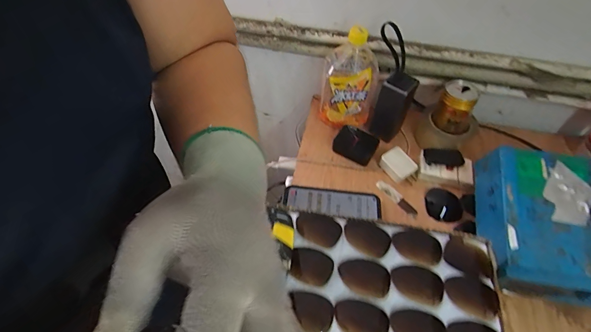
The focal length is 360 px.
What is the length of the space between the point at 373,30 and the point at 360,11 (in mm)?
37

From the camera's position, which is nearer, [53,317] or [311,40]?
[53,317]

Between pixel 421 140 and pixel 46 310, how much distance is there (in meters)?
0.62

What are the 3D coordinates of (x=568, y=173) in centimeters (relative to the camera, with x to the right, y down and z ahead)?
(38.8, 1.0, 50.7)

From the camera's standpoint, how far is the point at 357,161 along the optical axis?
66.0 cm

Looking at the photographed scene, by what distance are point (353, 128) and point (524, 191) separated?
29.5cm

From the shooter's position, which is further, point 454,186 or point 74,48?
point 454,186

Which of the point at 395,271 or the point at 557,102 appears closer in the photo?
the point at 395,271

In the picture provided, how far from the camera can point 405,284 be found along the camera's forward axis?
0.41 m

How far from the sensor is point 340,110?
2.160 feet

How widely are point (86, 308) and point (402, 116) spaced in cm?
53.4

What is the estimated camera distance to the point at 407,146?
67.4 cm

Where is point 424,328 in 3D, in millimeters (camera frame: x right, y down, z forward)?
(139, 175, 383)

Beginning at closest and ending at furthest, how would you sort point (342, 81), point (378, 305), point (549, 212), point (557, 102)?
point (378, 305), point (549, 212), point (342, 81), point (557, 102)

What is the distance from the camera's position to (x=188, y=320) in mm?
148

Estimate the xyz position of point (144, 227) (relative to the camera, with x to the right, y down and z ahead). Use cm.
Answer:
(-7.7, 3.1, 18.1)

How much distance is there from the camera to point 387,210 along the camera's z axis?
624 millimetres

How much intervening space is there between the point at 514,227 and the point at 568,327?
17.4 centimetres

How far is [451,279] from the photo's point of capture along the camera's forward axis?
1.371 ft

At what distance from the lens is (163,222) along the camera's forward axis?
18.1cm

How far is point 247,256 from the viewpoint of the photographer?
0.563ft

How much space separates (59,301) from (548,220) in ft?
1.83

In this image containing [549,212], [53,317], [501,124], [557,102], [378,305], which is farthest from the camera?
[501,124]
